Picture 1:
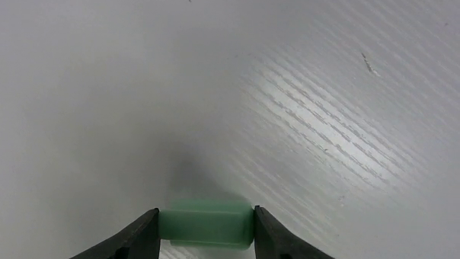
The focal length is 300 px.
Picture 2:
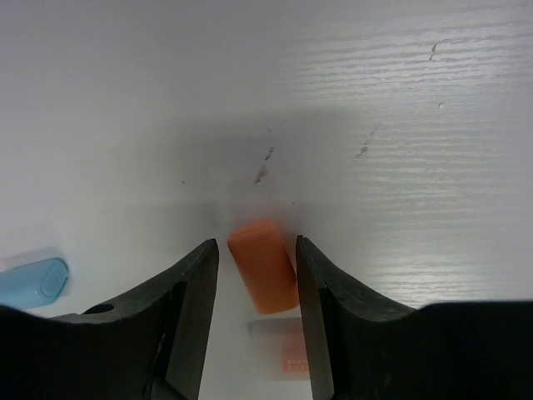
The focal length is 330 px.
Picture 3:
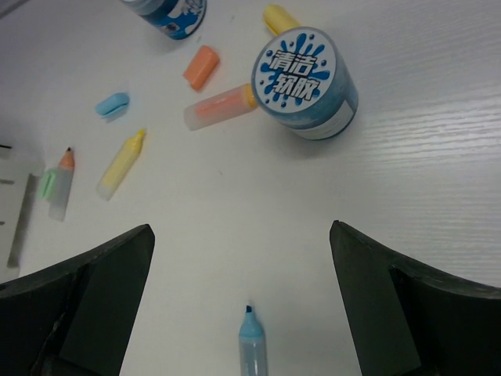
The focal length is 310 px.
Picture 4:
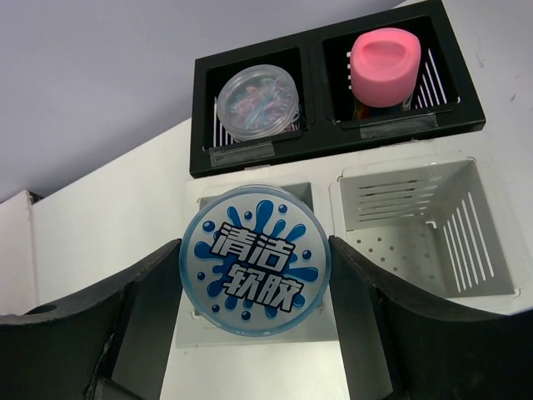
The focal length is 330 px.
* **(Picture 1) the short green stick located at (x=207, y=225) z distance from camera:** 130 mm
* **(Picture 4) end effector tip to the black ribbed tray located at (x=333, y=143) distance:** 93 mm
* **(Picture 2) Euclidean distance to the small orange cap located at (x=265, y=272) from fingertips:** 13 mm
